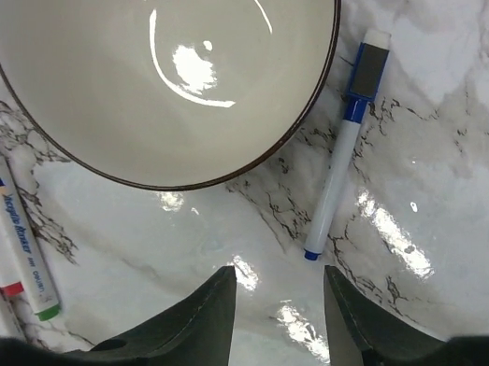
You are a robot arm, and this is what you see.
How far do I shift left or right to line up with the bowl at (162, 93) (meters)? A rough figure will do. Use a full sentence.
Measured left/right from the fingertips, the bowl sits 0.06 m left.
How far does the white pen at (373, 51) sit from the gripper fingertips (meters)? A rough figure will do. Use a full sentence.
Measured at the fingertips, my distance to the white pen at (373, 51) is 0.10 m.
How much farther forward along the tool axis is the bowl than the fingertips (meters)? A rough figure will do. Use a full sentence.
Along where the gripper points, the separation between its tips and the bowl is 0.08 m.
